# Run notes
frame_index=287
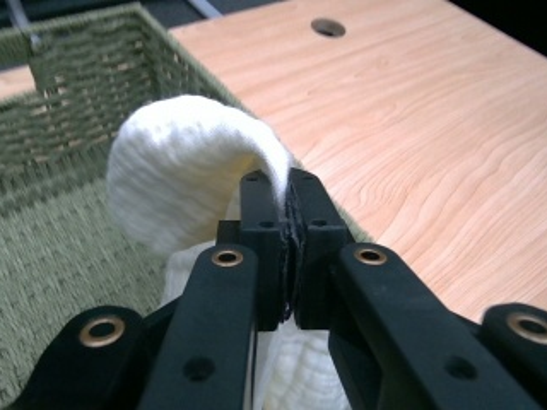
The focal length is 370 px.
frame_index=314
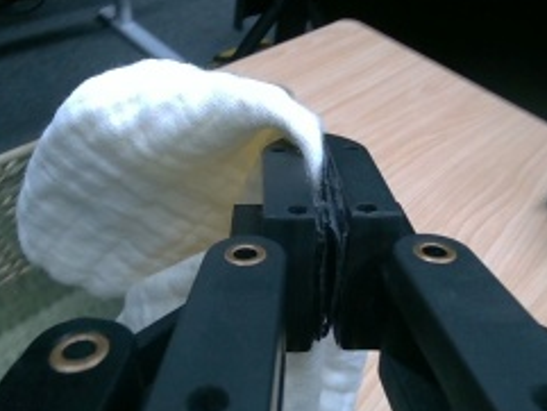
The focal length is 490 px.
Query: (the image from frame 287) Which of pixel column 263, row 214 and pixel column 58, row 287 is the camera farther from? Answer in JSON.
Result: {"estimate": "pixel column 58, row 287"}
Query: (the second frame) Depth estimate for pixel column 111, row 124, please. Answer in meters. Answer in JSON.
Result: {"estimate_m": 0.119}
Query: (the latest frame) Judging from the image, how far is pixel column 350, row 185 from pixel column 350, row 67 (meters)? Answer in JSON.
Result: {"estimate_m": 0.615}
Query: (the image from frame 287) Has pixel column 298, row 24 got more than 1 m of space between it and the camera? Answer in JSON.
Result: {"estimate": false}
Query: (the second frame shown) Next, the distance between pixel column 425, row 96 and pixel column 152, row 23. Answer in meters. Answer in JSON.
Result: {"estimate_m": 1.638}
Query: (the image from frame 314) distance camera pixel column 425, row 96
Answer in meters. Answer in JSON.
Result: {"estimate_m": 0.642}
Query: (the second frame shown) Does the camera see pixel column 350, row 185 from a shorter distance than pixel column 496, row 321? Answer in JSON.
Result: {"estimate": false}
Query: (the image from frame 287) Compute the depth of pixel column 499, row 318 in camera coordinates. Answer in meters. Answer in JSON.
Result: {"estimate_m": 0.063}
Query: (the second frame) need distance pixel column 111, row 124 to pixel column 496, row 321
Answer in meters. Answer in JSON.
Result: {"estimate_m": 0.094}
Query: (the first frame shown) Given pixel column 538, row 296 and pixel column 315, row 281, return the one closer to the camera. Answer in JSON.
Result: {"estimate": "pixel column 315, row 281"}
